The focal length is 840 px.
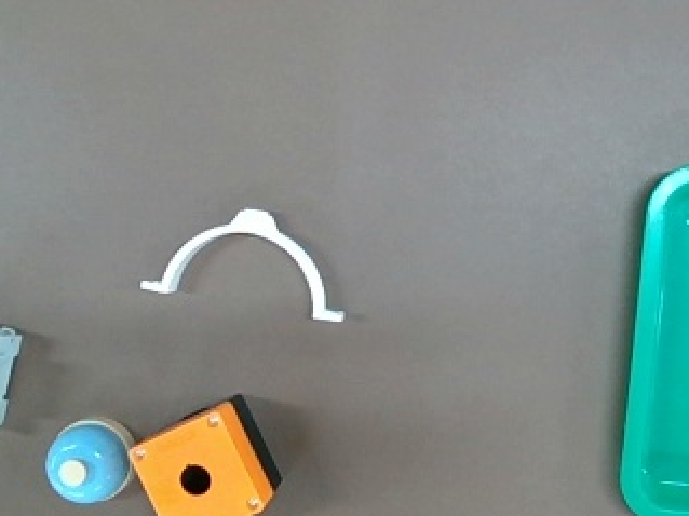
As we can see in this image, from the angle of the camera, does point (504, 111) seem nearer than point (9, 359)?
Yes

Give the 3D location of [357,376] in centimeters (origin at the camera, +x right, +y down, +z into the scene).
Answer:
(1.1, 9.0, 63.7)

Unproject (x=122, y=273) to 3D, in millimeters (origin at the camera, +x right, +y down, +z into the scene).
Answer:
(-168, 12, 662)

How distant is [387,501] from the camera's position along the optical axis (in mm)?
638

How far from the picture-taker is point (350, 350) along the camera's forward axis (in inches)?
25.09

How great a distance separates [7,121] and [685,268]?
0.525m

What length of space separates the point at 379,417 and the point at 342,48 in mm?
279

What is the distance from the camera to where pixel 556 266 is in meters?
0.611

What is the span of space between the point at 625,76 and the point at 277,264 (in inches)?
11.57

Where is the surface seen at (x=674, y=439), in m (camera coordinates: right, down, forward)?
(0.248, 0.137, 0.602)

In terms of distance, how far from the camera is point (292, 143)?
0.637 metres

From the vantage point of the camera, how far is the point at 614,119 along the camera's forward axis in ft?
1.967

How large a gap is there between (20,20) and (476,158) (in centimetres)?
36.1

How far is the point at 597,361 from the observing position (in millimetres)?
609

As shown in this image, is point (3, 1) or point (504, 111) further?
point (3, 1)

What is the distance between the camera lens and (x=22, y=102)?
66.8cm

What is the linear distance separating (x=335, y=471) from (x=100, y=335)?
209mm

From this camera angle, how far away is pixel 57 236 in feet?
2.193

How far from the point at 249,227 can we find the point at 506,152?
198 mm

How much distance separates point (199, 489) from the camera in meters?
0.598

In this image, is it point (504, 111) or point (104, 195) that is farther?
point (104, 195)
